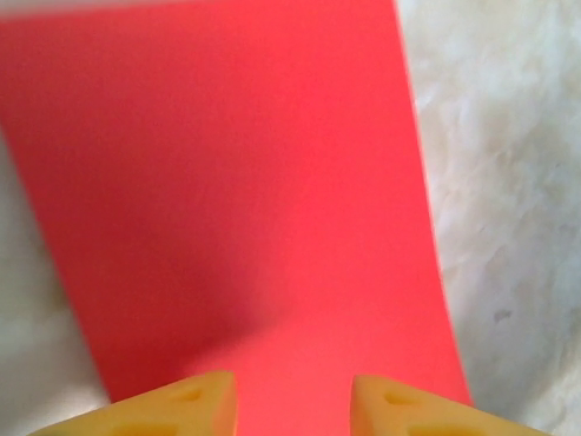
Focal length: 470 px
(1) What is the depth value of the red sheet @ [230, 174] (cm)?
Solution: Approximately 10.9 cm.
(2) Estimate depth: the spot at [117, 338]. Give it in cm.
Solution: Around 9.9 cm.
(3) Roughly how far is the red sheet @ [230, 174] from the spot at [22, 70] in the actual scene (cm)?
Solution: Close to 4.6 cm.
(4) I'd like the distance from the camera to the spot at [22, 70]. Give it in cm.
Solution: It's roughly 8.4 cm from the lens.
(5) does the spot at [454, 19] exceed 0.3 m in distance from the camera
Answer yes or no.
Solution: No
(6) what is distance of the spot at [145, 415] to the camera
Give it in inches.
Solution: Roughly 2.8 in from the viewpoint.
